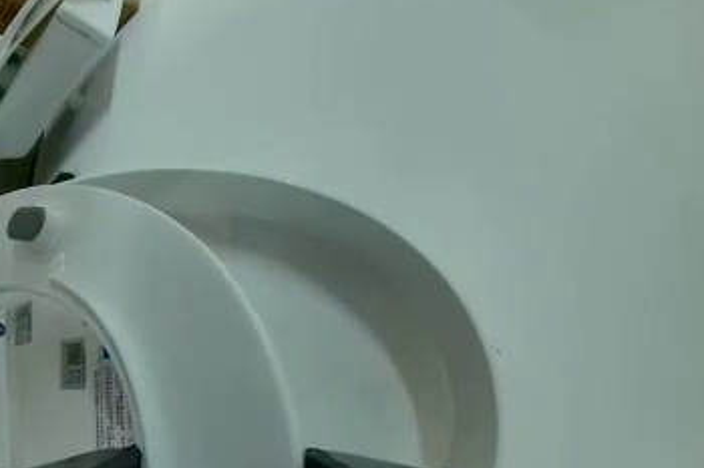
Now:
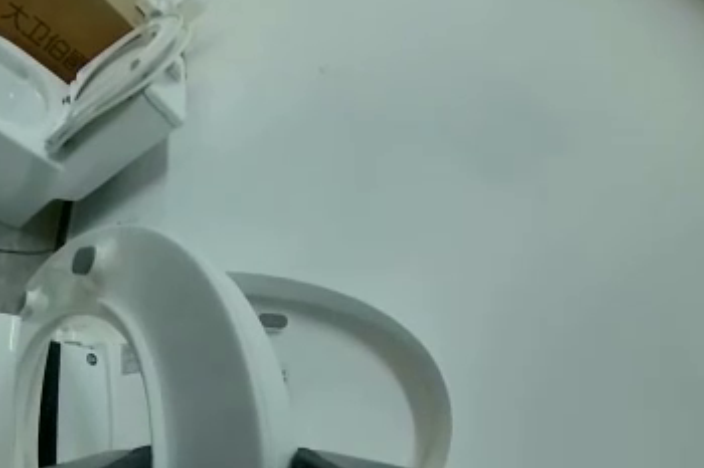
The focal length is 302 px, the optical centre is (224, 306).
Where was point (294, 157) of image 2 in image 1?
[239, 42]
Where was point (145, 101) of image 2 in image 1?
[59, 23]
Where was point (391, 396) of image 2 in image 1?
[375, 380]
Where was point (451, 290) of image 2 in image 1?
[487, 174]
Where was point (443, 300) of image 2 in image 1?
[475, 192]
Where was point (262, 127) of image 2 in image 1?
[206, 24]
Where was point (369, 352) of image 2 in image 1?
[330, 292]
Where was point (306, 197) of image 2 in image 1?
[251, 83]
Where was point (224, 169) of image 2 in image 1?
[163, 82]
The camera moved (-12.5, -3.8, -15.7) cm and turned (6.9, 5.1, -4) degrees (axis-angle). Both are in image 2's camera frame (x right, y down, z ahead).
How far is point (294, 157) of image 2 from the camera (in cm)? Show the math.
Match in image 1: (239, 42)
Lens distortion: too large to triangulate
Depth ~ 55.6 cm
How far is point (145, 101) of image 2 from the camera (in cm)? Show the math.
Match in image 1: (59, 23)
Lens distortion: too large to triangulate
Depth ~ 56.9 cm
